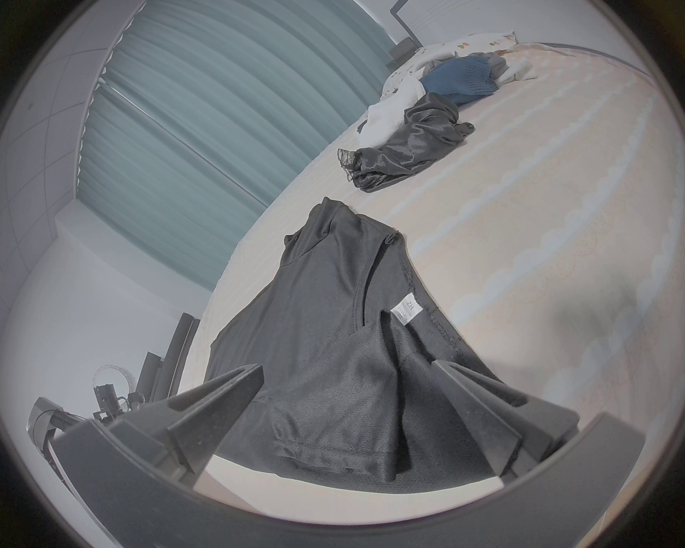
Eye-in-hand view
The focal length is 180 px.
Operator: Pixel (450, 392) vs pixel (192, 138), which is nearer the lens?
Robot: pixel (450, 392)
Operator: I'd like the distance from the camera to pixel (372, 266). [cm] Digits only.
Robot: 20.1
Operator: How much farther from the viewer is pixel (329, 131) than pixel (468, 223)? [cm] Digits only.
Robot: 108.2
Operator: Find the depth of pixel (419, 275). [cm] Digits only.
Robot: 15.7
Operator: Estimate the distance that separates pixel (199, 147) and pixel (468, 223). [cm] Digits only.
Robot: 194.2
Operator: how far pixel (192, 138) from pixel (419, 275)
[cm] Digits only.
Robot: 196.2
Operator: Can you tell how far pixel (199, 147) is from the camera? [cm] Digits only.
Robot: 112.9
Operator: What is the distance between pixel (450, 392) and pixel (372, 266), measured point to point? [cm] Digits only.
Robot: 14.6
